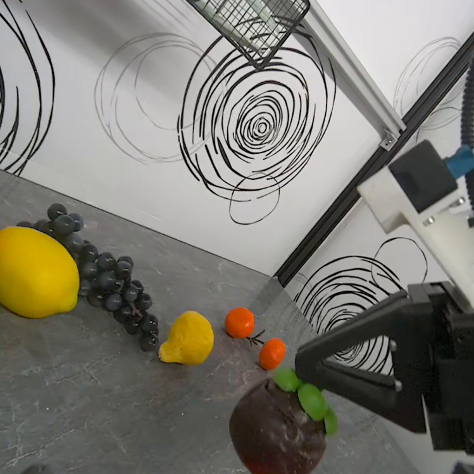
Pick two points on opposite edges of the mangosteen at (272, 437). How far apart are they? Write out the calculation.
Physical size: about 5.0 cm
Edges: (244, 465), (302, 409)
Size in the image = sqrt((302 - 244)^2 + (465 - 409)^2) = 81 px
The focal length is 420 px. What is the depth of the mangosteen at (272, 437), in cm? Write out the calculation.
Distance from the camera = focal length * physical size / size in the image = 420 * 5.0 / 81 = 25.9 cm
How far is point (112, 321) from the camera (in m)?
0.461
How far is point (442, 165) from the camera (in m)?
0.230
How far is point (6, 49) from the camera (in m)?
0.522
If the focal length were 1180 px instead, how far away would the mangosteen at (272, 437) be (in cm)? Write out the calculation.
Distance from the camera = focal length * physical size / size in the image = 1180 * 5.0 / 81 = 72.8 cm
